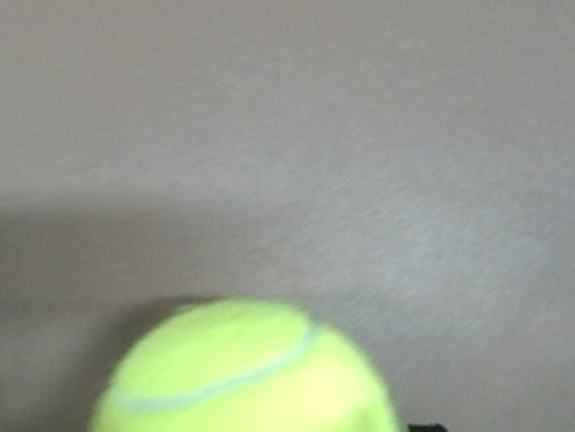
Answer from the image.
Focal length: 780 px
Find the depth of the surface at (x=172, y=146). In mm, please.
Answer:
around 220 mm
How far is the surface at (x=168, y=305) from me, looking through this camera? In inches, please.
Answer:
around 8.5 in
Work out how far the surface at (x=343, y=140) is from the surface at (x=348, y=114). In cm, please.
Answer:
around 0.8 cm
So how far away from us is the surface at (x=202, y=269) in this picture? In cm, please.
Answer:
around 21.9 cm
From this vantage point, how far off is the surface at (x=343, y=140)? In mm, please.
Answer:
around 228 mm
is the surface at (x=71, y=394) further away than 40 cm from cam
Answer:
no
